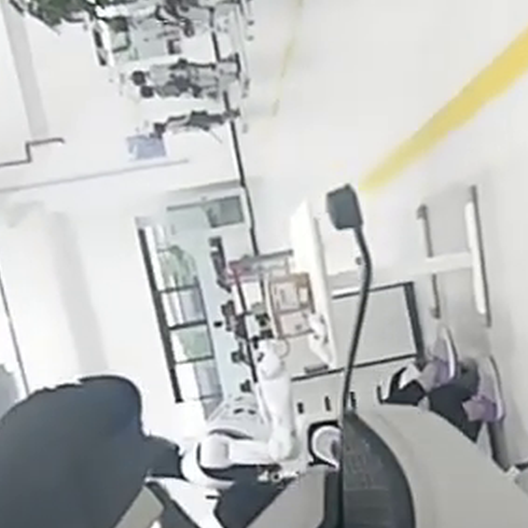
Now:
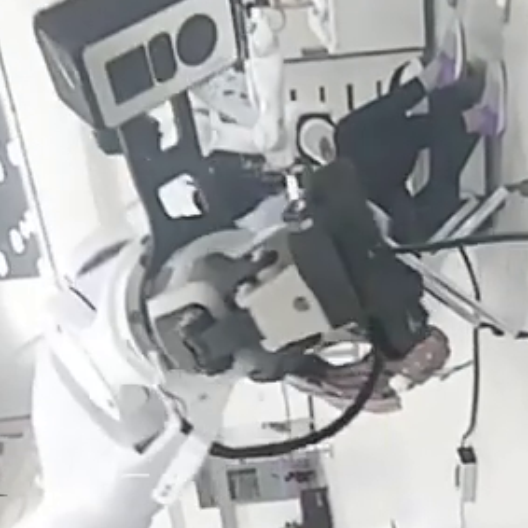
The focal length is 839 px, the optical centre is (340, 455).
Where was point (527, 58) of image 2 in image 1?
[515, 351]
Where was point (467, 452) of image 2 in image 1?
out of view
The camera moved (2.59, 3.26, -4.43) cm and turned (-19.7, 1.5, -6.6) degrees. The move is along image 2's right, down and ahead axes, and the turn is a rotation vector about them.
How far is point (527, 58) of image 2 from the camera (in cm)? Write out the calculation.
Same point in image 1: (515, 351)
Lens distortion: small
With the camera's turn undone = (515, 351) rotated by (19.7, -1.5, 6.6) degrees = (539, 57)
Shift in x = 539 - 527 = 12 px
Pixels from centre = 539 - 340 = 199 px
Depth = (focal length * move right - pixels from centre * move ahead) / shift = (839 * 2.59 - 199 * (-4.43)) / 12 = (2173.01 - (-881.57)) / 12 = 3054.58 / 12 = 254.5 cm
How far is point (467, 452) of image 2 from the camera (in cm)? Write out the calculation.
Same point in image 1: out of view, so can't triangulate
Estimated depth: about 393.4 cm
